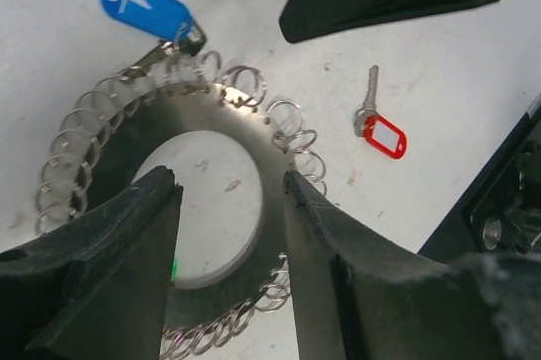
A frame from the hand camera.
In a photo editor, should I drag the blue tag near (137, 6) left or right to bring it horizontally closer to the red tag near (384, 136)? right
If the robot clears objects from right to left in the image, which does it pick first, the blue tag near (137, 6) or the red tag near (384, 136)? the red tag
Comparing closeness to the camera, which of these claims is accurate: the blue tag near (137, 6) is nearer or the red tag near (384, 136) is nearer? the blue tag is nearer
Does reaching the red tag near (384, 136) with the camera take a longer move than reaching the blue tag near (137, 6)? yes
